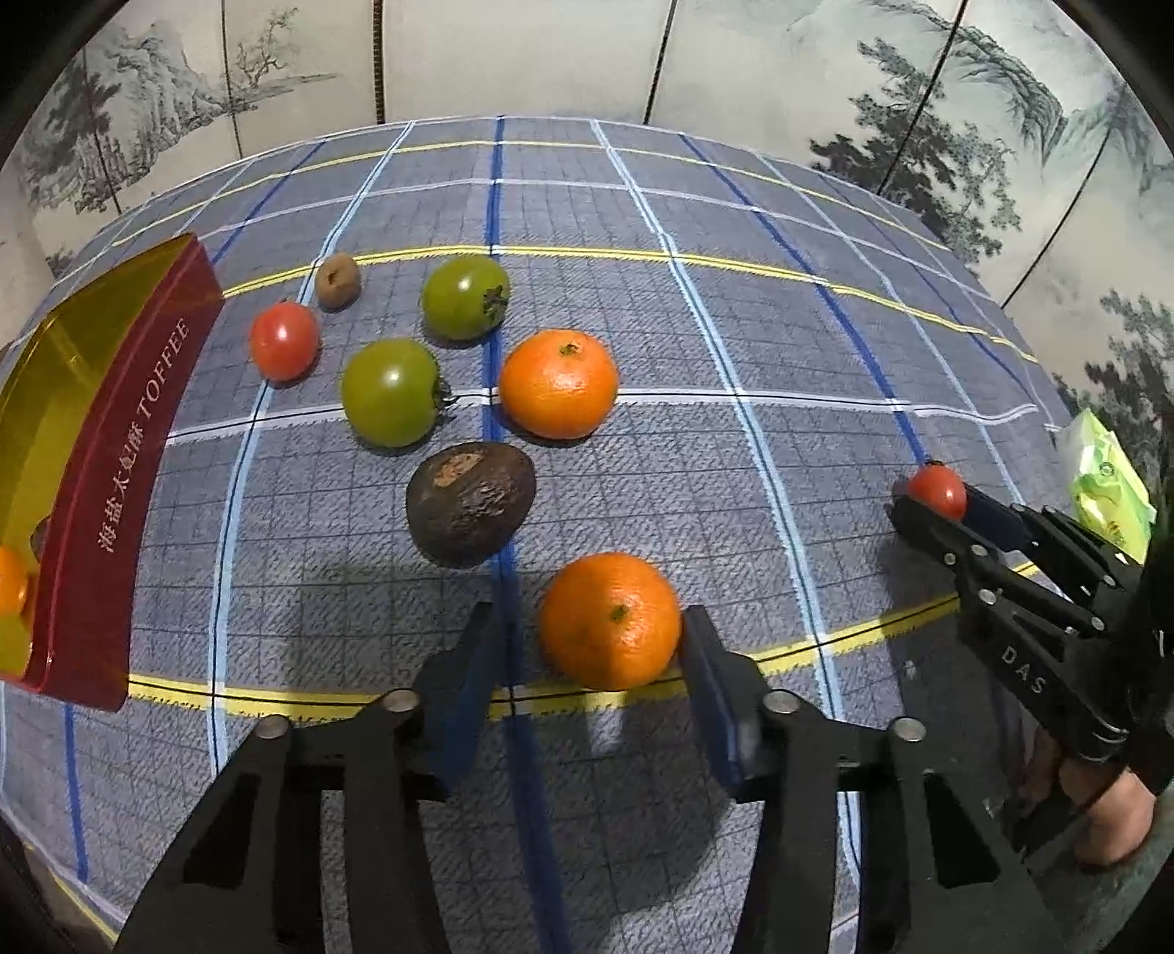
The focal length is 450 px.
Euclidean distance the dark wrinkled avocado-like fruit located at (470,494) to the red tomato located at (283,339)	112mm
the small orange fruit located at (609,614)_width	36mm
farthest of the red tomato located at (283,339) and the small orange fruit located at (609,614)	the red tomato
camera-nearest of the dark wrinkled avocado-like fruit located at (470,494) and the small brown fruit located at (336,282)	the dark wrinkled avocado-like fruit
